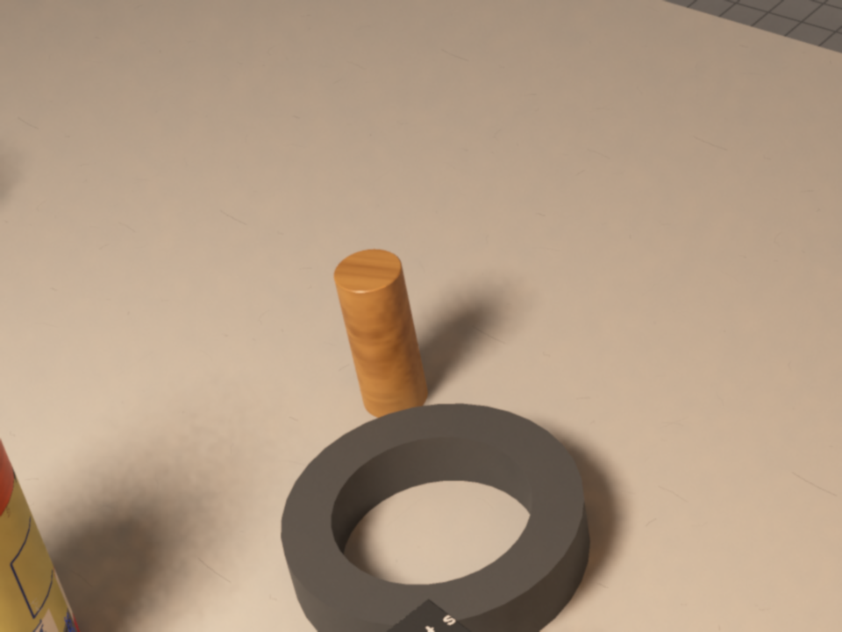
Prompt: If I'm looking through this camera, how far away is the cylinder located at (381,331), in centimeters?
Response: 73.4 cm

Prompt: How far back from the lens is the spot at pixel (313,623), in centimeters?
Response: 68.1 cm

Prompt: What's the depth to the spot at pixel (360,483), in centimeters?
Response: 71.4 cm

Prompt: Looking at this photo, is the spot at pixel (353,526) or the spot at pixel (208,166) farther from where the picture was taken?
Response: The spot at pixel (208,166)

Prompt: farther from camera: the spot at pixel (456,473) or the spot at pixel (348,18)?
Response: The spot at pixel (348,18)

